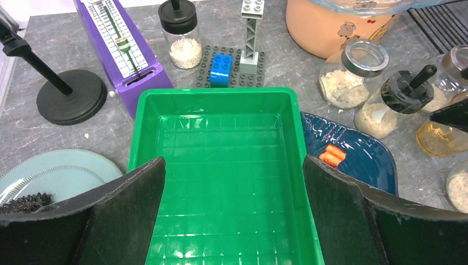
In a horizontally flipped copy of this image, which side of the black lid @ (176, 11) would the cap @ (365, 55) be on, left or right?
left

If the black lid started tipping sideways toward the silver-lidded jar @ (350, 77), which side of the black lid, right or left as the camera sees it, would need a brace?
right

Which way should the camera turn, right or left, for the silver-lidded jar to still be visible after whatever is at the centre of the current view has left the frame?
right

